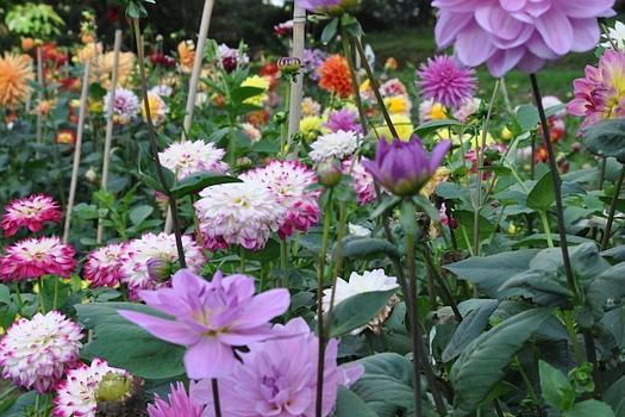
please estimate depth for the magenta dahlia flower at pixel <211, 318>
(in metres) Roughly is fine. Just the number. 1.1
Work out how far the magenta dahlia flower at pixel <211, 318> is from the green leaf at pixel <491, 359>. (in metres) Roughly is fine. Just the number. 0.3
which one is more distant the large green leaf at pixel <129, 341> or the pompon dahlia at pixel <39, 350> pompon dahlia
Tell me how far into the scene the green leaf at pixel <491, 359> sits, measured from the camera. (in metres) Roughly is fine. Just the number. 1.2
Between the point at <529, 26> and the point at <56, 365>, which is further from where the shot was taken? point at <56, 365>
